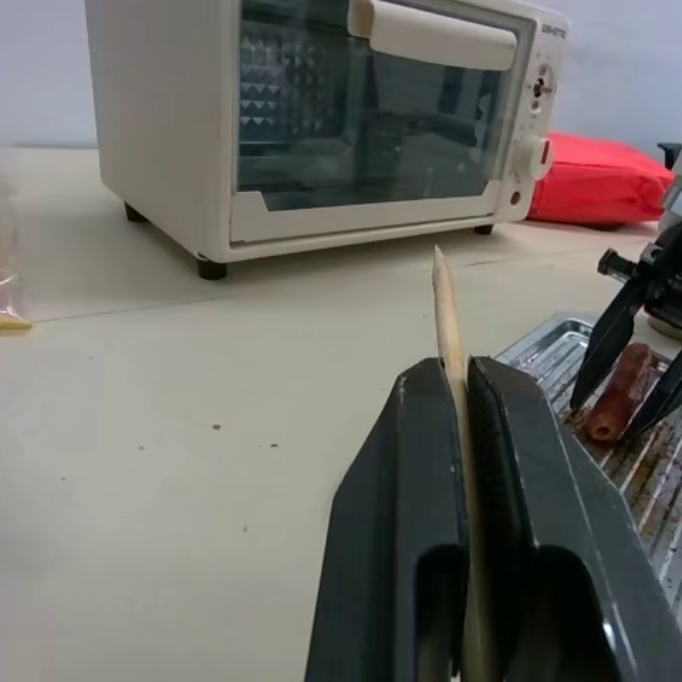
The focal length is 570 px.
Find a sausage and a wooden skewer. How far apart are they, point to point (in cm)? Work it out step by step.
Sausage: at (621, 398), depth ≈ 27.0 cm
Wooden skewer: at (479, 657), depth ≈ 6.5 cm
Offset across the image ≈ 9.2 cm
Depth offset = 27.0 − 6.5 = 20.5 cm
Straight-line distance = √(offset across the image² + depth offset²) = √(9.2² + 20.5²) = 22.5 cm
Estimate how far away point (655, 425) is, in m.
0.28
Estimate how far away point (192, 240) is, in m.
0.35
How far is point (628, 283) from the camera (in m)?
0.29
